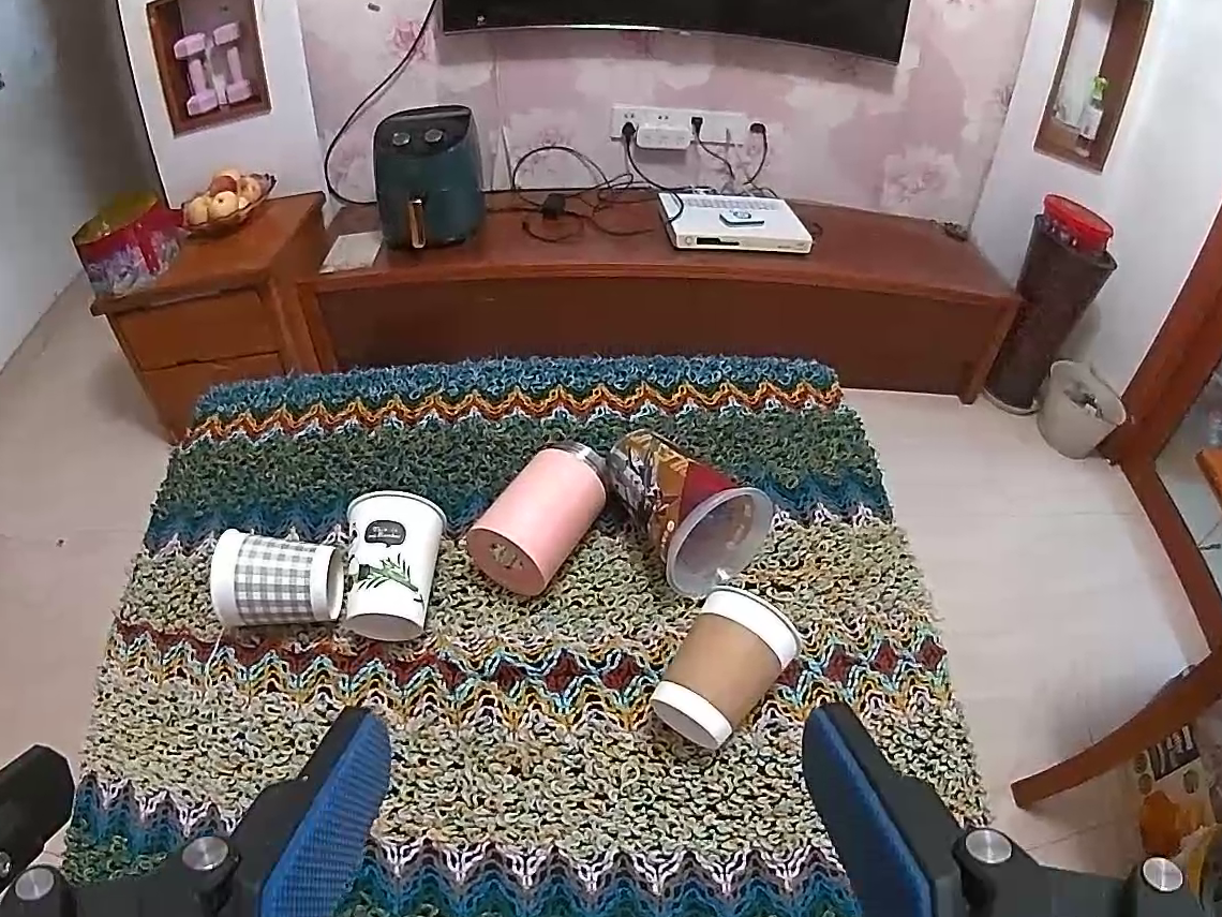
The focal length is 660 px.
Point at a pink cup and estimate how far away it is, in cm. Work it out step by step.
Location: (537, 513)
Opposite edges: (491, 580), (590, 449)
Size in pixels = sqrt((590 - 491)^2 + (580 - 449)^2) = 164 px
Actual size ≈ 11.9 cm
Distance from the camera = focal length * actual size / size in pixels = 660 * 11.9 / 164 = 47.9 cm
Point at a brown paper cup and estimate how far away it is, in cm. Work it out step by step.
Location: (728, 665)
Opposite edges: (682, 643), (763, 700)
Size in pixels = sqrt((763 - 682)^2 + (700 - 643)^2) = 99 px
Actual size ≈ 6.1 cm
Distance from the camera = focal length * actual size / size in pixels = 660 * 6.1 / 99 = 40.7 cm
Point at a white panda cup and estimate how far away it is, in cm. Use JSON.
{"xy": [392, 564], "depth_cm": 41.8}
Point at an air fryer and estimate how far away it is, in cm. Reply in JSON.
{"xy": [427, 177], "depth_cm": 118.8}
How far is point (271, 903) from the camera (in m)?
0.067
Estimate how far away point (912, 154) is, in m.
1.422
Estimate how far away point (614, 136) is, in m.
1.420
